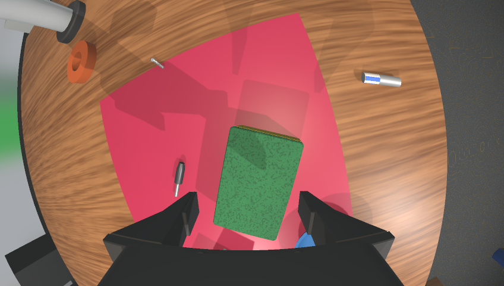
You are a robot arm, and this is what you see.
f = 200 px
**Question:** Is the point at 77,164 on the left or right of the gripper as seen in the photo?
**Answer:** left

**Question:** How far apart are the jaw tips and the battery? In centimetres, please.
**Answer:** 16.6 cm

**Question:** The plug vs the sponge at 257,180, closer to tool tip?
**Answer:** the sponge

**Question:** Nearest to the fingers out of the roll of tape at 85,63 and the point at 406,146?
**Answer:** the point at 406,146

